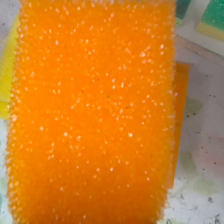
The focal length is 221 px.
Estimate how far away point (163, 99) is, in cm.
8.6
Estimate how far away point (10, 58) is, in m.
0.289
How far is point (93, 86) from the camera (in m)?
0.085
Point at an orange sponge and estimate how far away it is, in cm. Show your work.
Pixel: (91, 109)
Edge pixels: (7, 140), (178, 140)
Apparent size = 178 - 7 = 171 px
Actual size ≈ 6.7 cm
Depth = focal length * actual size / apparent size = 221 * 6.7 / 171 = 8.7 cm
